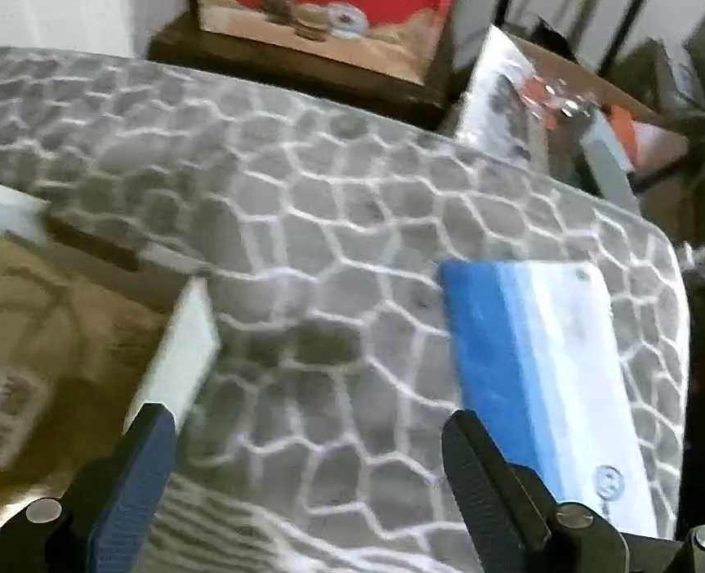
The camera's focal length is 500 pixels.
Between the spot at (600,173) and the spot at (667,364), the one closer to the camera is the spot at (667,364).
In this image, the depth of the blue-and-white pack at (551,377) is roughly 23.4cm.
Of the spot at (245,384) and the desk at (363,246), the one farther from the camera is the desk at (363,246).
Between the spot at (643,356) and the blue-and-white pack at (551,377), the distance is 6.9cm.
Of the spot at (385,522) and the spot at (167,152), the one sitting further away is the spot at (167,152).
